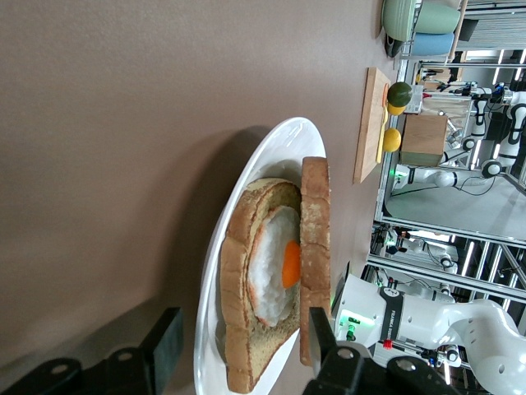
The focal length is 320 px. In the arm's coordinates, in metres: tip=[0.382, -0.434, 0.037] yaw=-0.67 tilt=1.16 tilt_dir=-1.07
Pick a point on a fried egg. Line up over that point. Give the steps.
Fried egg: at (274, 257)
Going straight down, the gripper lands at: (179, 297)
Error right in the picture: about 0.061 m
Error up in the picture: about -0.003 m
Picture right, in the arm's axes = (cos(yaw), sin(yaw)) = (cos(-0.67), sin(-0.67)) = (0.784, -0.621)
Picture up, in the arm's axes = (-sin(yaw), cos(yaw)) = (0.621, 0.784)
Move = error right * picture right + error up * picture up = 0.061 * (0.784, -0.621) + (-0.003) * (0.621, 0.784) = (0.046, -0.040) m
Goal = tip + move = (0.382, -0.434) + (0.046, -0.040) = (0.428, -0.474) m
Length of the move = sqrt(0.046^2 + (-0.040)^2) = 0.061 m
Lined up to begin with (within 0.02 m)? 0.061 >= 0.02, so no
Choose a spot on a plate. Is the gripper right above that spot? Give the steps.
Plate: at (294, 140)
Going straight down, the gripper lands at: (179, 297)
Error right in the picture: about 0.113 m
Error up in the picture: about 0.065 m
Picture right, in the arm's axes = (cos(yaw), sin(yaw)) = (cos(-0.67), sin(-0.67)) = (0.784, -0.621)
Picture up, in the arm's axes = (-sin(yaw), cos(yaw)) = (0.621, 0.784)
Move = error right * picture right + error up * picture up = 0.113 * (0.784, -0.621) + 0.065 * (0.621, 0.784) = (0.129, -0.019) m
Goal = tip + move = (0.382, -0.434) + (0.129, -0.019) = (0.511, -0.453) m
Length of the move = sqrt(0.129^2 + (-0.019)^2) = 0.130 m
Lined up (within 0.02 m)? 0.130 >= 0.02, so no
